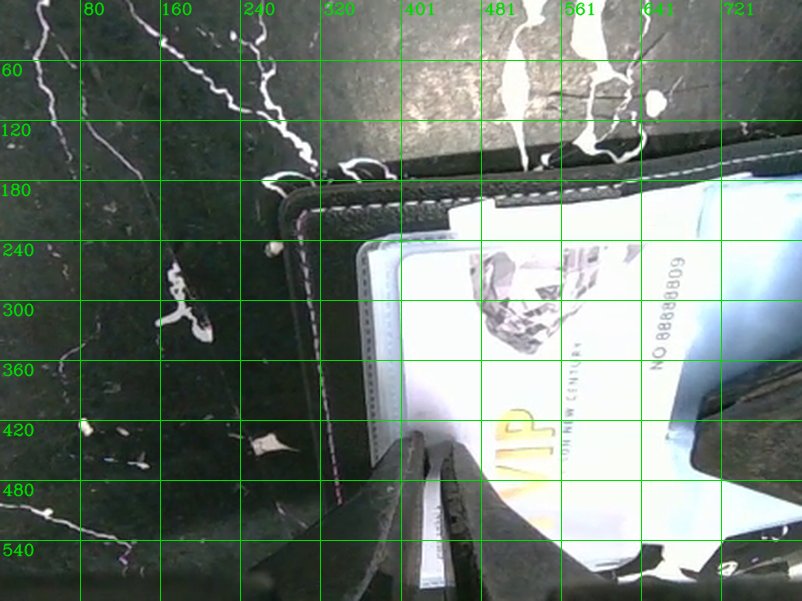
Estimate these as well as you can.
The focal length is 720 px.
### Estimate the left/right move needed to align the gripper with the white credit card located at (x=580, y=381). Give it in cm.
3.0 to the right

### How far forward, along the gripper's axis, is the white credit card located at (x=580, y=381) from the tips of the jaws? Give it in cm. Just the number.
0.9

